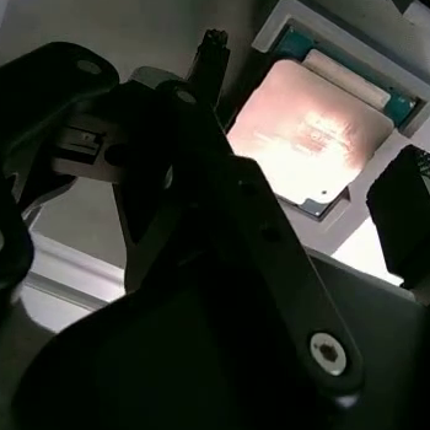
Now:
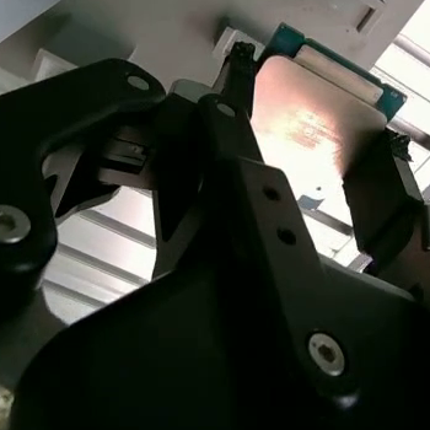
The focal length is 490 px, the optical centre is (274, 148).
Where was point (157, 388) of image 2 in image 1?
on the gripper
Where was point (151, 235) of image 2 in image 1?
hidden
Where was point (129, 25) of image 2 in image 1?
hidden
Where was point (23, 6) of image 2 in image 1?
out of view
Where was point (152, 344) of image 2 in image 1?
on the gripper
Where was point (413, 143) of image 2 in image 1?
out of view
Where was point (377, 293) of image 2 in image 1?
on the gripper
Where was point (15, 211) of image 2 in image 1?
on the gripper
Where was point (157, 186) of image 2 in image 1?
on the gripper
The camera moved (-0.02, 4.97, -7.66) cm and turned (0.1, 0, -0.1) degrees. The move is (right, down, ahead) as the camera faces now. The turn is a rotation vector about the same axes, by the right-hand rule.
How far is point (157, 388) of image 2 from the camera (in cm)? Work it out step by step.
Same point in image 1: it moves with the camera, so can't triangulate
Depth ≈ 5.7 cm
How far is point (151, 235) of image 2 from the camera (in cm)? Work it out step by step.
Same point in image 1: hidden, so can't triangulate
Depth ≈ 32.6 cm
